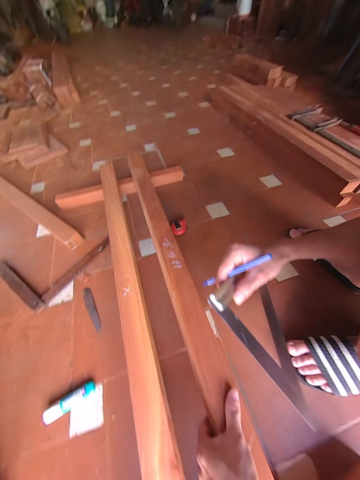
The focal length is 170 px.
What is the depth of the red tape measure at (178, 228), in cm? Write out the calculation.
Endpoints: (176, 220), (181, 235)
True size: about 6.1 cm
Size in the image = sqrt((181 - 176)^2 + (235 - 220)^2) = 16 px
Depth = focal length * true size / size in the image = 170 * 6.1 / 16 = 64.8 cm
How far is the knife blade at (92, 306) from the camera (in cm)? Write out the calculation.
Endpoints: (85, 288), (98, 331)
True size: about 13.3 cm
Size in the image = sqrt((98 - 85)^2 + (331 - 288)^2) = 45 px
Depth = focal length * true size / size in the image = 170 * 13.3 / 45 = 50.2 cm
